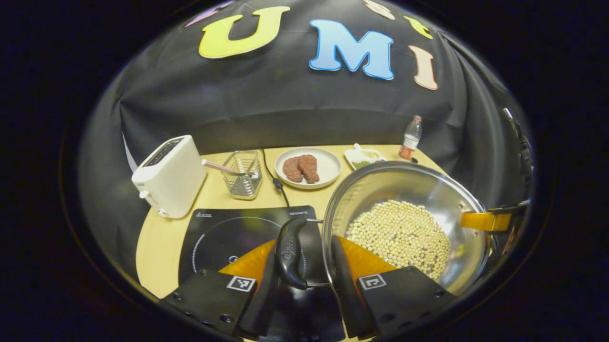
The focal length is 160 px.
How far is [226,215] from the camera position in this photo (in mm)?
288

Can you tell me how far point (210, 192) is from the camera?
41.3cm

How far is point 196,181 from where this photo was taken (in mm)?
398

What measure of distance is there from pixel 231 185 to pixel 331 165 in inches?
13.02

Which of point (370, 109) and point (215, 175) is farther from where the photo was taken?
point (370, 109)

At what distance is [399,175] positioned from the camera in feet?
0.697

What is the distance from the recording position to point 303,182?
1.476 ft

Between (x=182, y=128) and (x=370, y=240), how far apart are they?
0.731 metres

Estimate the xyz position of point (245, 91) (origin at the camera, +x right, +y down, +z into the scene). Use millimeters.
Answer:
(-204, -325, 429)

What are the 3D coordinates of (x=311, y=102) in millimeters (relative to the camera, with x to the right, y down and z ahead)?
(26, -295, 499)

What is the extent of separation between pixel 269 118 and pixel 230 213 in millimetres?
406

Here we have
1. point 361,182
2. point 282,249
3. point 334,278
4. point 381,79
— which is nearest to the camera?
point 334,278

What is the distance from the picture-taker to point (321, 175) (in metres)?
0.484

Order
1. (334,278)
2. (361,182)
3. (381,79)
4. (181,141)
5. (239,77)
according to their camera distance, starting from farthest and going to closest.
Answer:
(381,79) > (239,77) > (181,141) > (361,182) > (334,278)

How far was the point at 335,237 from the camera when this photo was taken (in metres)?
0.137

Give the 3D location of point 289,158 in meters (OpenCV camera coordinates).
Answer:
(-0.052, -0.061, 0.530)

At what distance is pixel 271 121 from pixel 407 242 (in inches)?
22.40

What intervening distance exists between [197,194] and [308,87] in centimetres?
55.8

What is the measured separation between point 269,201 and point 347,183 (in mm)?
273

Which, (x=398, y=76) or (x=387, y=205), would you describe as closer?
(x=387, y=205)

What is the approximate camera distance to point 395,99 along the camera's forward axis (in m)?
0.507

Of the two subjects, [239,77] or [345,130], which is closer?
[239,77]

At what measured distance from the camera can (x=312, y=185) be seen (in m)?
0.410
